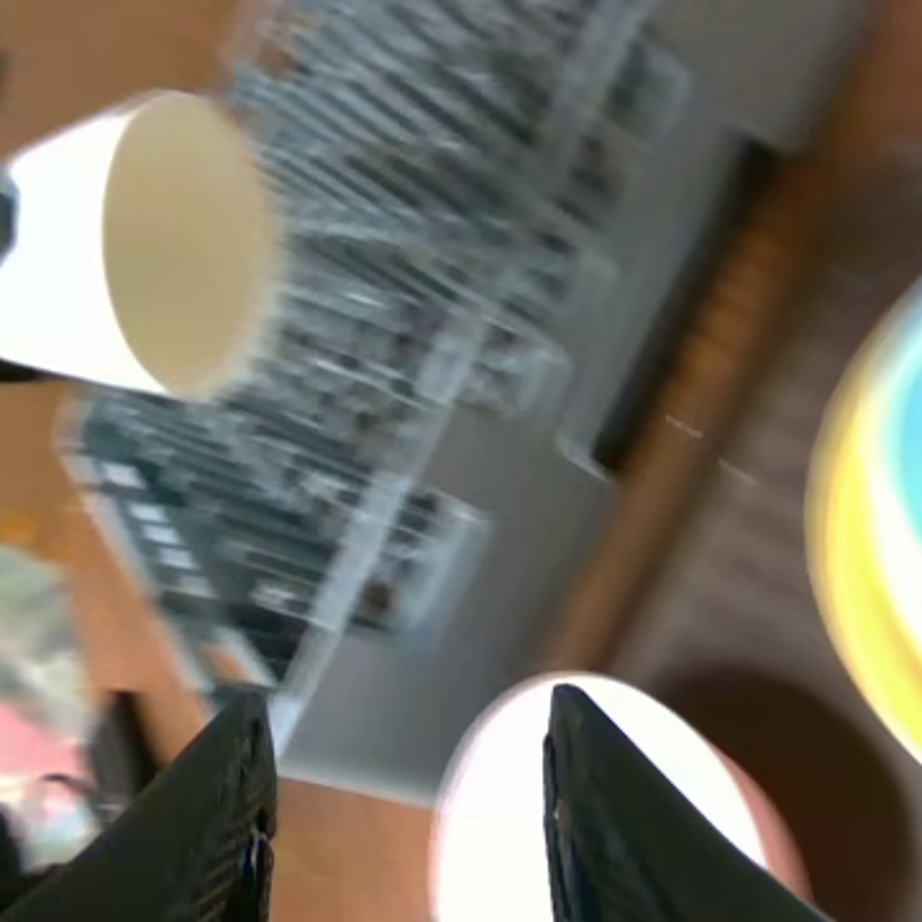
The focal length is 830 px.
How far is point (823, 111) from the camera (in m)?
0.335
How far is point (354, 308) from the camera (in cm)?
54.4
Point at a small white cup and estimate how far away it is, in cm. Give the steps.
Position in the image: (124, 303)
Endpoints: (95, 380), (167, 92)
Size in the image = √((167 - 95)² + (380 - 92)²) = 297 px
Real size ≈ 8.1 cm
Depth = focal length × real size / size in the image = 830 × 8.1 / 297 = 22.6 cm
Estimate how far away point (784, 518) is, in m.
0.289
